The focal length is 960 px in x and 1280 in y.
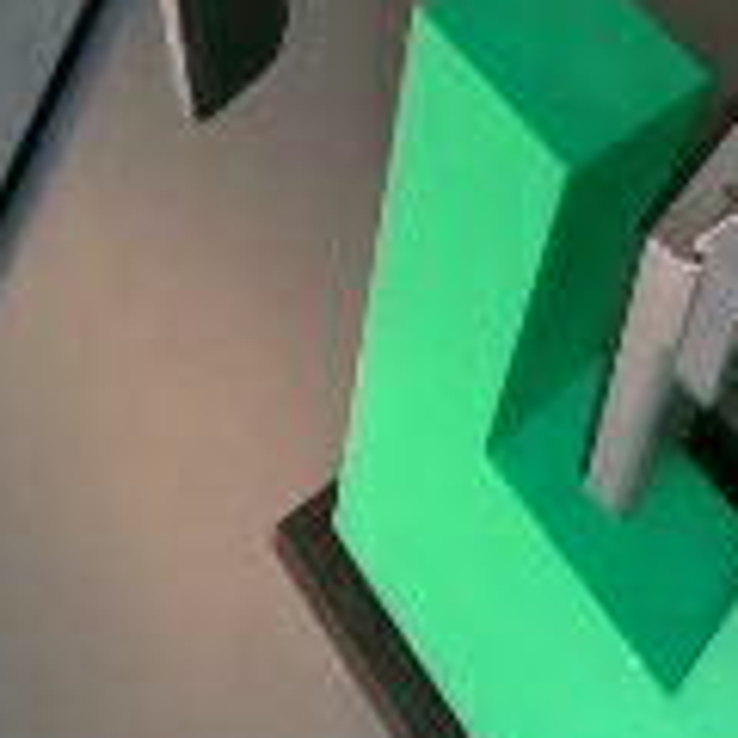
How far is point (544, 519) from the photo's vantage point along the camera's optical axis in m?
0.151

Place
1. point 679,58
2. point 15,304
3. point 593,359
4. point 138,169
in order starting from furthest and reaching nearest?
point 15,304 → point 138,169 → point 593,359 → point 679,58

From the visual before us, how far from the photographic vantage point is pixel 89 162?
297 millimetres

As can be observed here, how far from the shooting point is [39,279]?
30.6 cm

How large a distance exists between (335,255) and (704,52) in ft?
0.313

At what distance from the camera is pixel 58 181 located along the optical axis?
0.304 metres

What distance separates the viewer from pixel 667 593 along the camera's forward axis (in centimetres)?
14.7

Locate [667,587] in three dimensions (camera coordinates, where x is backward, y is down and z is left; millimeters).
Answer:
(-148, 26, -46)

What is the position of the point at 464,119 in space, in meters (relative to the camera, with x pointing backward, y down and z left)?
(-0.134, -0.026, -0.013)

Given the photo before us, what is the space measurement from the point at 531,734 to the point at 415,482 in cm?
4.0

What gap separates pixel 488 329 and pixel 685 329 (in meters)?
0.035

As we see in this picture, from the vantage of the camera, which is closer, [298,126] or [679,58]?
[679,58]

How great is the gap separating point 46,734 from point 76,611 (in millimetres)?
32

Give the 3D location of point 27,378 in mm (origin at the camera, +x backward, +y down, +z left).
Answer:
(-305, 2, 109)

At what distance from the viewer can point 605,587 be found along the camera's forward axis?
0.146 metres

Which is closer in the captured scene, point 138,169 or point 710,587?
point 710,587

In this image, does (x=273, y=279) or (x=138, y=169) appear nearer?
(x=273, y=279)

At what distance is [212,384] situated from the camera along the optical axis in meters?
0.268

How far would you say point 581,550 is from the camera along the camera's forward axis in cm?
14.9

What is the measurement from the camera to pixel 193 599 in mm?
266

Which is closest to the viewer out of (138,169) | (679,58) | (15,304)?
(679,58)

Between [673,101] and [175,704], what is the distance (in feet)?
0.631

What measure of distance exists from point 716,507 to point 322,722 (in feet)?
0.397
